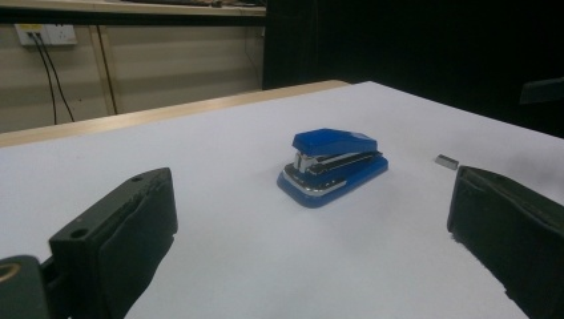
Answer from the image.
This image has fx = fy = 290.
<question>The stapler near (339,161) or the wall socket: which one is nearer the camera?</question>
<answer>the stapler</answer>
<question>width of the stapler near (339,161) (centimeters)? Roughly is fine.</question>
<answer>roughly 7 cm</answer>
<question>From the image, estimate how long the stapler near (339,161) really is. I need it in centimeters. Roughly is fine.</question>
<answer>roughly 11 cm</answer>
